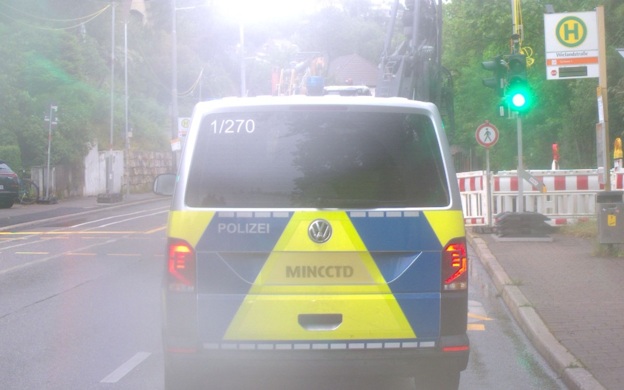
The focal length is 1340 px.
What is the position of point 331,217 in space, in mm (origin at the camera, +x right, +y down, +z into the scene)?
(106, 122, 7538)

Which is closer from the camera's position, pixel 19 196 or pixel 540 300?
pixel 540 300

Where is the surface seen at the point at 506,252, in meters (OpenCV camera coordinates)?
(2.85, 0.83, 19.68)

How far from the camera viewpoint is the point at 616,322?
11.8 metres

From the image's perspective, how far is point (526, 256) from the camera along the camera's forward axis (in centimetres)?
1876

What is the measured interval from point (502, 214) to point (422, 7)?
34.3 meters

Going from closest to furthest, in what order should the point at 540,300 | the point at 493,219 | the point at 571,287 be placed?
1. the point at 540,300
2. the point at 571,287
3. the point at 493,219

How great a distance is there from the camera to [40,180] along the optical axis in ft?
129

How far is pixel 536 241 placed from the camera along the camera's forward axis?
21.5 metres

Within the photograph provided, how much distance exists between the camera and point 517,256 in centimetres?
1879

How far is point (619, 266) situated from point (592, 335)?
5.97 meters

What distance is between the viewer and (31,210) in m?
35.1

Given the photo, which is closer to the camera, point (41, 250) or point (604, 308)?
point (604, 308)

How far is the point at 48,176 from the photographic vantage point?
4026 cm

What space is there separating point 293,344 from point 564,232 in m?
16.6

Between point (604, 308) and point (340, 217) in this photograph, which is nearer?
point (340, 217)

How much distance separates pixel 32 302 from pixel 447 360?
7.59m

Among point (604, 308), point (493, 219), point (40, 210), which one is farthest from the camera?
point (40, 210)

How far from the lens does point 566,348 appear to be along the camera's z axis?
10.7 m

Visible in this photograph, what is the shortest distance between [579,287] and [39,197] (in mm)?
27224

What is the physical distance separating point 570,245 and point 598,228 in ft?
5.71

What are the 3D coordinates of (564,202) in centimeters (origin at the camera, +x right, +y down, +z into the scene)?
(440, 13, 2341)

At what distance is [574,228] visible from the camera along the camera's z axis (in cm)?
2316
